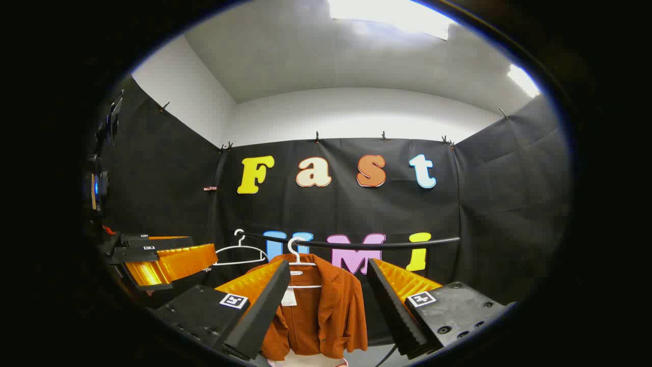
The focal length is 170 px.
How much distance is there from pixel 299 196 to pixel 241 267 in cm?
69.4

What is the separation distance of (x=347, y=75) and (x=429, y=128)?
134.1cm

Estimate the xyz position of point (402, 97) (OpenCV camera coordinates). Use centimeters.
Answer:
(106.3, -146.3, 179.6)

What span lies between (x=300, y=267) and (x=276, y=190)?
0.67 meters

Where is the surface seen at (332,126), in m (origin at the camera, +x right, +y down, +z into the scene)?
(0.053, -0.754, 1.644)

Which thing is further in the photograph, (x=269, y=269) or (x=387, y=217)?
(x=387, y=217)

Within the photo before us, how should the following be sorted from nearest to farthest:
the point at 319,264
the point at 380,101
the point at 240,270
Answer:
the point at 319,264
the point at 240,270
the point at 380,101

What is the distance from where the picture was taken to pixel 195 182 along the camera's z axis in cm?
86.8

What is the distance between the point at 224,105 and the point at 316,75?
135.1 cm

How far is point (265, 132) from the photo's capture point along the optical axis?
170.4 centimetres

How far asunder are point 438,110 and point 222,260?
3.10 m

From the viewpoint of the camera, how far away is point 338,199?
97.9cm

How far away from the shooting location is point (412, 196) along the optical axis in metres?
0.95

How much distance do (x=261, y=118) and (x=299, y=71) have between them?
0.90 meters

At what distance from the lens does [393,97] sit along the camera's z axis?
1792 mm

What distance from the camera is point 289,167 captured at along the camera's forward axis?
3.495 ft

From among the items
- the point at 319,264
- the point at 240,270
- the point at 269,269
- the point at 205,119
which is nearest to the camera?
the point at 269,269

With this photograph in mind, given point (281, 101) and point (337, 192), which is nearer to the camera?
point (337, 192)

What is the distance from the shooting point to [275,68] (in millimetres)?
1483

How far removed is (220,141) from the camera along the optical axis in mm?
1661

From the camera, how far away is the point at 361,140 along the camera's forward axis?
3.682 feet

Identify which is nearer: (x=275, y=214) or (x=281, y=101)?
(x=275, y=214)

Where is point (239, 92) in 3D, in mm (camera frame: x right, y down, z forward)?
(-1352, -1653, 1800)
